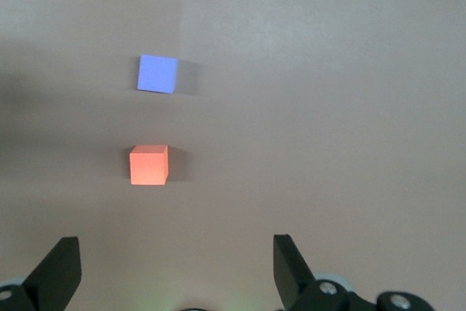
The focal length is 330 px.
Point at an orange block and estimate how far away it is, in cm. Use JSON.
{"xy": [148, 160], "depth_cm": 59.6}
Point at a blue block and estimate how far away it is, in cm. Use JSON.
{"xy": [158, 71], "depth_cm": 56.5}
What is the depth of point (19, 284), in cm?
11.3
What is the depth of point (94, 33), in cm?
61.6
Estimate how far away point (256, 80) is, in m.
0.620
